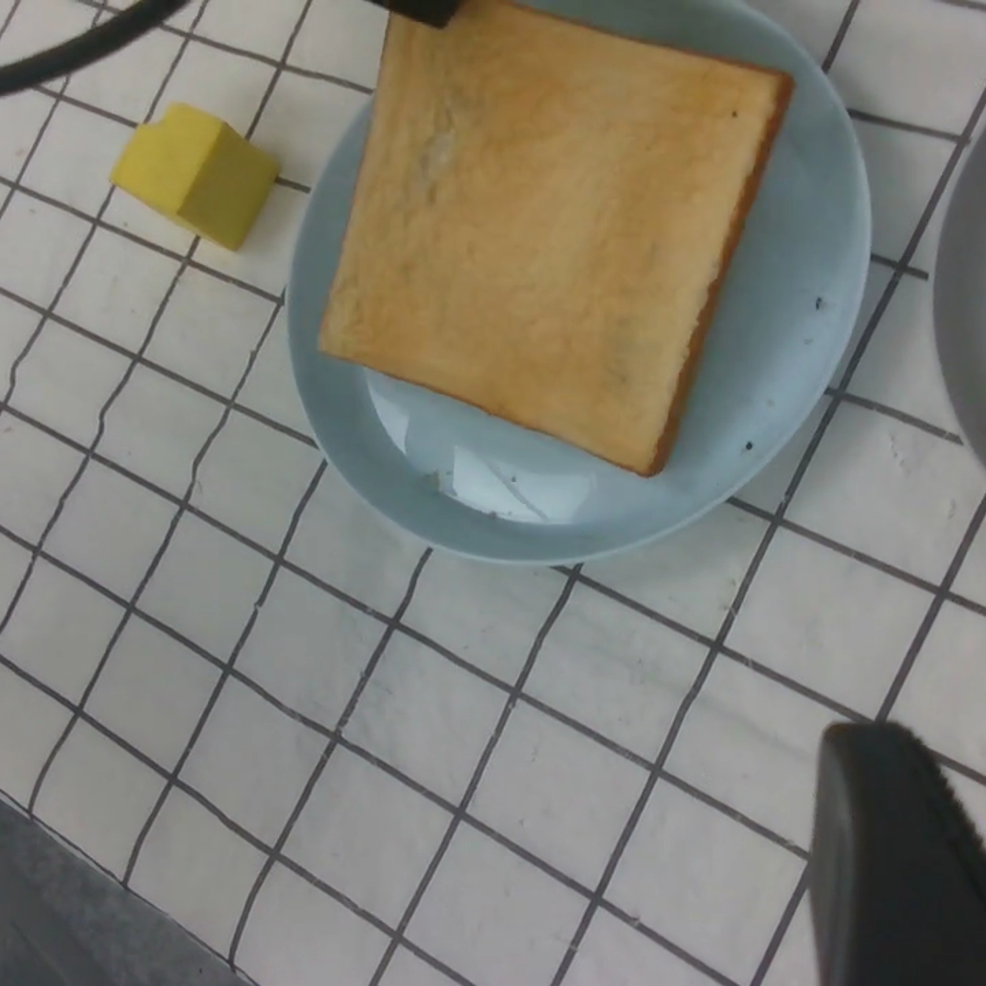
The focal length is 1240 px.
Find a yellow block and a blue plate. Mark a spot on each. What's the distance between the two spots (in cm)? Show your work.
Yellow block: pixel (192, 169), depth ≈ 42.0 cm
Blue plate: pixel (478, 484), depth ≈ 39.0 cm
Offset across the image ≈ 14.4 cm
Depth offset = 42.0 - 39.0 = 3.0 cm
Total distance = sqrt(offset across the image^2 + depth offset^2) = sqrt(14.4^2 + 3.0^2) = 14.7 cm
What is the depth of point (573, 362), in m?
0.368
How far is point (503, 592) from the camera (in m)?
0.379
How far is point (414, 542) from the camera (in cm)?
39.5
